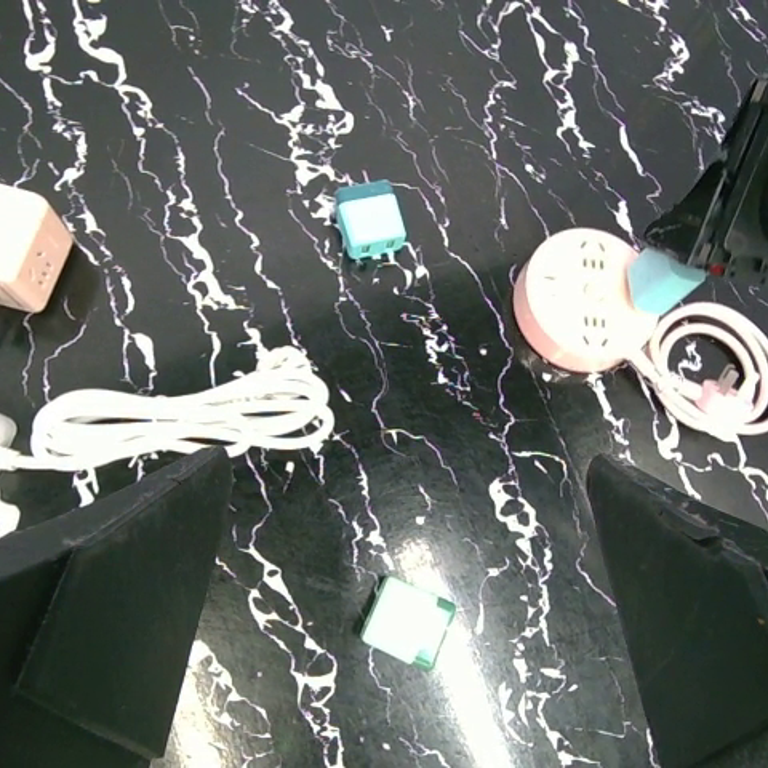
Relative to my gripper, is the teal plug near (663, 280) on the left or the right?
right
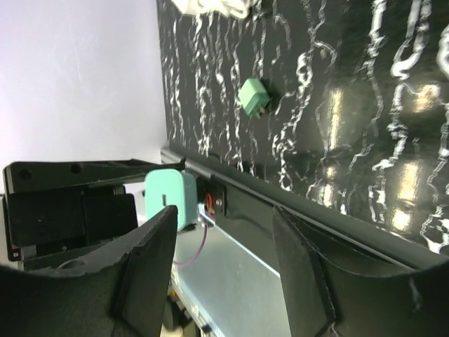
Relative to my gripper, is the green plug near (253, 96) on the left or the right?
right
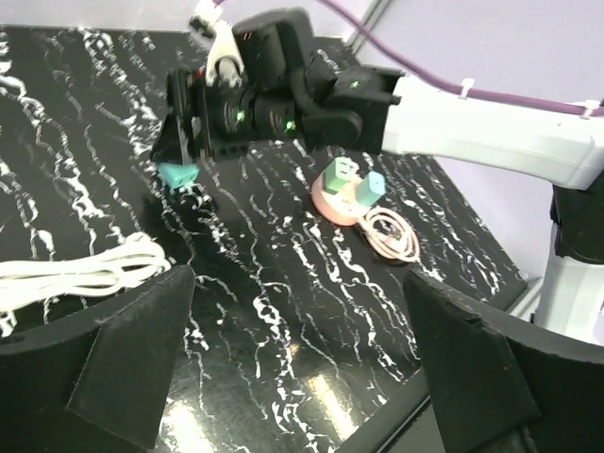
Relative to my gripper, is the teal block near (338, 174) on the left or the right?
right
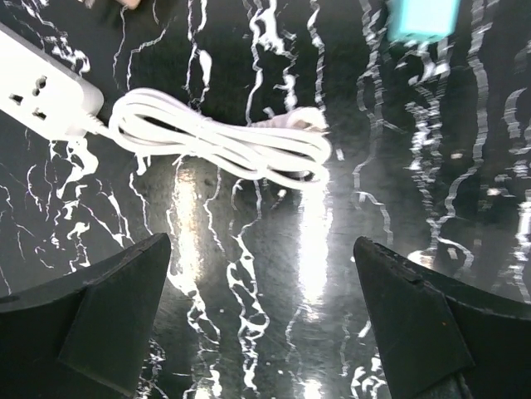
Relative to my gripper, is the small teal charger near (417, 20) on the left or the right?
right
